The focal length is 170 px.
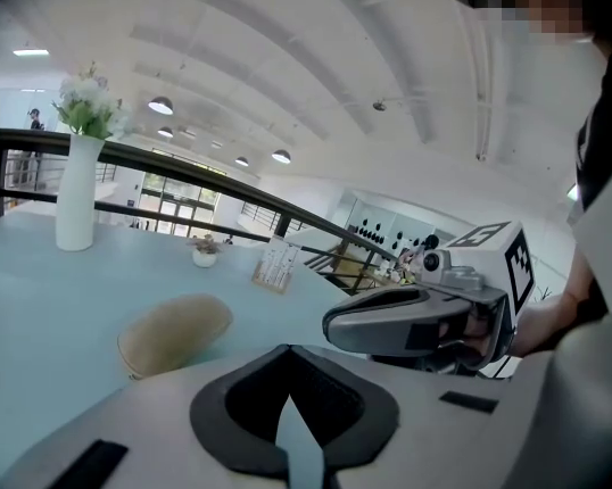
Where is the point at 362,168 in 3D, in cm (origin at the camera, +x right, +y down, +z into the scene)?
(144.3, -193.2, 417.7)

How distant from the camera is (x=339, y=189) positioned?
4.796m

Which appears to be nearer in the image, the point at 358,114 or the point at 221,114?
the point at 358,114

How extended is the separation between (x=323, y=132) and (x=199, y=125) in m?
4.012

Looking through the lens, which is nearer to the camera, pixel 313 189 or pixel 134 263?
pixel 134 263

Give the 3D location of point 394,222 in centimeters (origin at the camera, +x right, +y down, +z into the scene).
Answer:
(279.3, -73.0, 520.8)

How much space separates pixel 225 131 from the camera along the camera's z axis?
481.2 cm

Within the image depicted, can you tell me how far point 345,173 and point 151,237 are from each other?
4.736m

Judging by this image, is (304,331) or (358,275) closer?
(304,331)

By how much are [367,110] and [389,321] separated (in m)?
4.298

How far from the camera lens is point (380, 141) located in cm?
384.3

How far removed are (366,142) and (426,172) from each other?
5.396 ft

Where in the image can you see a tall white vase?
(75,204)

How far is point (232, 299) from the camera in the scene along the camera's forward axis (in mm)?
331

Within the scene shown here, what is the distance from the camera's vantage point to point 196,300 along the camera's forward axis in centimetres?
20.2

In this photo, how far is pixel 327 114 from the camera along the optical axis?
363.5cm

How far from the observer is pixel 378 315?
0.342 feet

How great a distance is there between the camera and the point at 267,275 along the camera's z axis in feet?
1.508
